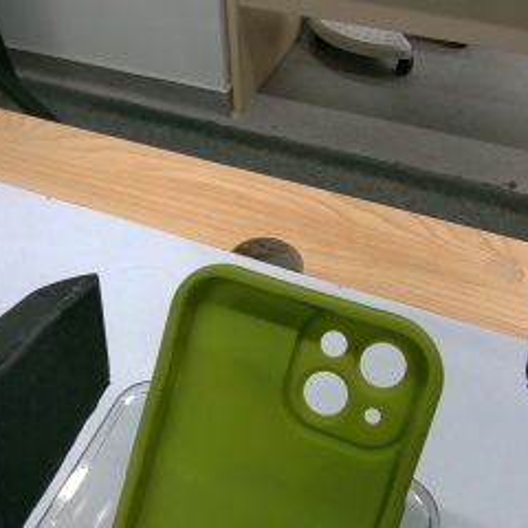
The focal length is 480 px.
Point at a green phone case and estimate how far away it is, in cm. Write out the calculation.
Location: (251, 458)
Endpoints: (153, 391), (417, 461)
Span in the image = sqrt((417 - 153)^2 + (461 - 391)^2) = 273 px
True span ≈ 7.4 cm
Distance = focal length * true span / span in the image = 480 * 7.4 / 273 = 13.0 cm
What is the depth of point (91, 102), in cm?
155.4
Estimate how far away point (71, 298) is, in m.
0.081
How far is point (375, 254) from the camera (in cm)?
31.5
